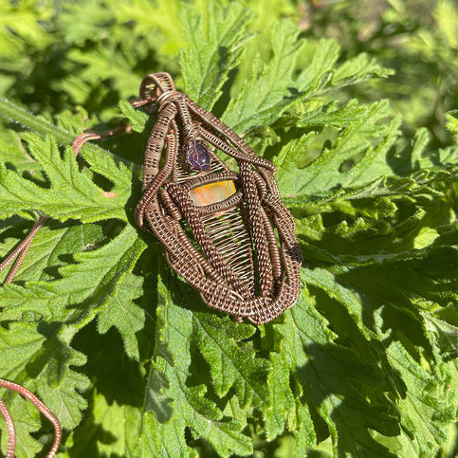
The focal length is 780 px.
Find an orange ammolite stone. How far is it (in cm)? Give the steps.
Position in the image: (211, 192)
Opposite edges: (191, 197), (234, 187)
Apparent span = sqrt((234 - 191)^2 + (197 - 187)^2) = 44 px
Physical span ≈ 1.2 cm
Distance = focal length * physical span / apparent span = 780 * 1.2 / 44 = 21.3 cm
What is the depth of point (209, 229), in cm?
20.8
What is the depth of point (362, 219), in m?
0.222
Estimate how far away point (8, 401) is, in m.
0.200
